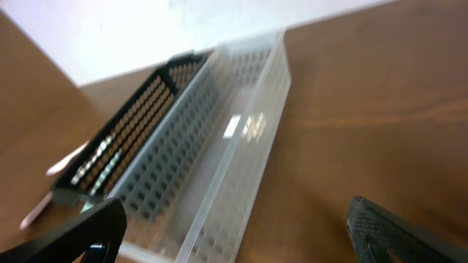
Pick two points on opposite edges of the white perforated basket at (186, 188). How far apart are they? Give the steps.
Physical size ≈ 13.8 cm
Edges: (156, 129), (264, 165)
Size in pixels = sqrt((264 - 156)^2 + (165 - 129)^2) = 114 px
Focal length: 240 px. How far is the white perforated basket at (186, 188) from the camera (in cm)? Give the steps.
Depth = focal length * physical size / size in pixels = 240 * 13.8 / 114 = 29.1 cm
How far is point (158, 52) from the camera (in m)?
0.727
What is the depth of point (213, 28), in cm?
61.4
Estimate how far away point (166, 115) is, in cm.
30.9
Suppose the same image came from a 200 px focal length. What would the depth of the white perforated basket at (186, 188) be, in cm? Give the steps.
Depth = focal length * physical size / size in pixels = 200 * 13.8 / 114 = 24.2 cm
